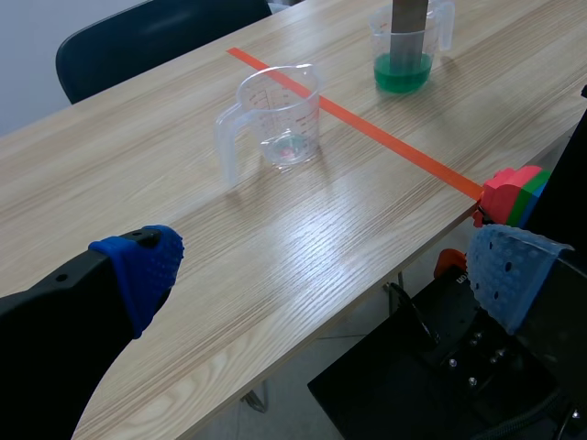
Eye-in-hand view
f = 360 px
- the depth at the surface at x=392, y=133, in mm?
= 443
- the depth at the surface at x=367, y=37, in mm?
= 620
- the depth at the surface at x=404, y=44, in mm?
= 441
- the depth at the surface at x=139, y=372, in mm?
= 297
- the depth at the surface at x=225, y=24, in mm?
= 737
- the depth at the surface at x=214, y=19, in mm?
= 727
